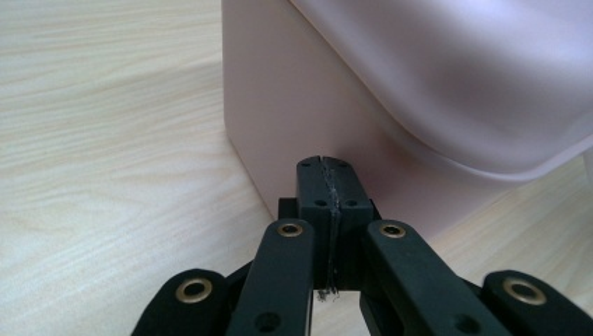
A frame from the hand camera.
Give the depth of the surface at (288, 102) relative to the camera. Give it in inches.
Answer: 4.7 inches.
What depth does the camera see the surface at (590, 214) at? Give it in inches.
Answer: 9.5 inches.
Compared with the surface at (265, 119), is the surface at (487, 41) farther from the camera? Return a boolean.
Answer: False
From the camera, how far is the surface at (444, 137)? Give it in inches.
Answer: 2.8 inches.
